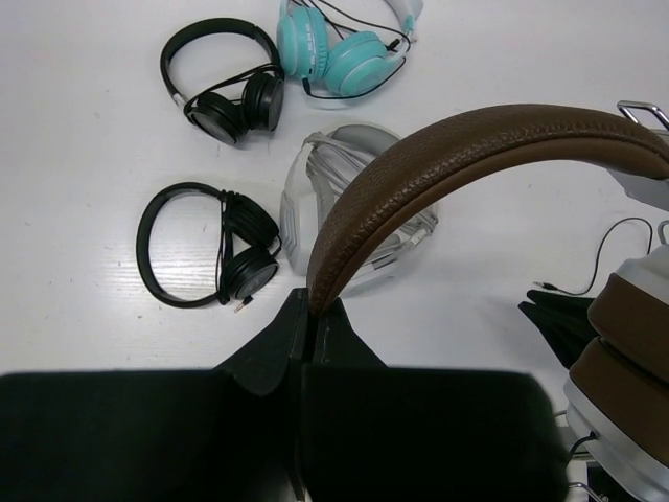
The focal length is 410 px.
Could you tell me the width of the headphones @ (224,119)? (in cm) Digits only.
14.1
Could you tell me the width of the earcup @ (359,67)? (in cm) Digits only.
8.7
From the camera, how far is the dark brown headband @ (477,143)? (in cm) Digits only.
10.4
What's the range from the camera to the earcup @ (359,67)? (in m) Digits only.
0.497
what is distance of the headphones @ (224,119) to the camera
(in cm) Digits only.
47.6
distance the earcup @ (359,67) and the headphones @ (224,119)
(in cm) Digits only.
17.4
